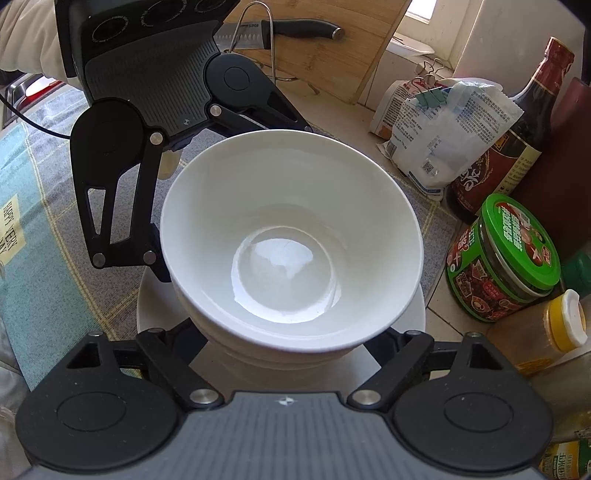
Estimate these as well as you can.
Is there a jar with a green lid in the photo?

Yes, a jar with a green lid stands on the right side.

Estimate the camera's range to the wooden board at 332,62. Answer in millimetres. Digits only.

266

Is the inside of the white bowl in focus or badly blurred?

The inside of the bowl is reasonably clear, with a bright reflection at the bottom.

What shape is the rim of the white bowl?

The rim of the white bowl is round.

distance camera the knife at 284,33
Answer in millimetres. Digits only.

269

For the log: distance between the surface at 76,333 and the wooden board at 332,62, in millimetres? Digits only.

380

